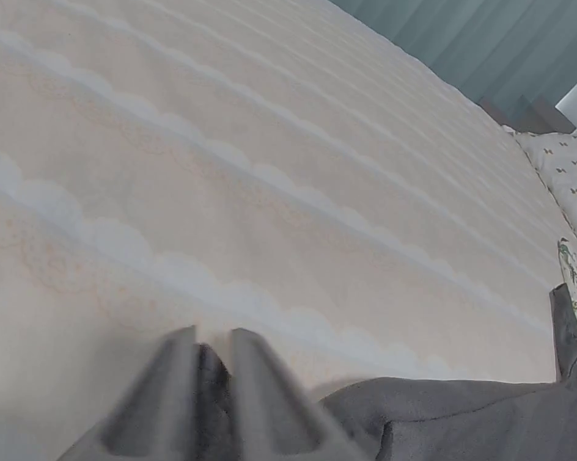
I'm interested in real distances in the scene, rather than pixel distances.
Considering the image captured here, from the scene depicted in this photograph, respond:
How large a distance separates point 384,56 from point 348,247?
634mm

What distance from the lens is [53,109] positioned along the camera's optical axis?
0.360 feet

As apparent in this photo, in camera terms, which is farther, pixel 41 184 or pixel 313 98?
pixel 313 98

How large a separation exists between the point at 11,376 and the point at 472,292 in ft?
0.897

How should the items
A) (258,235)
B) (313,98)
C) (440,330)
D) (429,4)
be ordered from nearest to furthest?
(258,235)
(440,330)
(313,98)
(429,4)

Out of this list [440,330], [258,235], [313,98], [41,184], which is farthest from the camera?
[313,98]

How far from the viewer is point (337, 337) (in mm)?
138

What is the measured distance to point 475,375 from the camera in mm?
183

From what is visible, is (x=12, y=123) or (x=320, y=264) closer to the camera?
(x=12, y=123)

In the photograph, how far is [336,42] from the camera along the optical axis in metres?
0.476

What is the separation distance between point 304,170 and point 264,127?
38mm

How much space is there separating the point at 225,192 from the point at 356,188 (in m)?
0.104

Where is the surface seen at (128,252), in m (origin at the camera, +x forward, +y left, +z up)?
(0.103, 0.055, -0.009)

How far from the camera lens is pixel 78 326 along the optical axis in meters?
0.081

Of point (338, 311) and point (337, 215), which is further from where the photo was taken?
point (337, 215)

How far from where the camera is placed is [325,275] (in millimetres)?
155

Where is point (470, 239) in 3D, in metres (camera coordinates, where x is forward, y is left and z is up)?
(0.291, -0.171, -0.013)

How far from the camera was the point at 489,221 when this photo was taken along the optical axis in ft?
1.179

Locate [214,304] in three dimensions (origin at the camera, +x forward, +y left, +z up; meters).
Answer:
(0.114, 0.026, -0.027)

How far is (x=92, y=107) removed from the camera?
0.407 ft

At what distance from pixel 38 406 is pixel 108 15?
244 millimetres

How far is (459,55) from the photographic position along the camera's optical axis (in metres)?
1.264
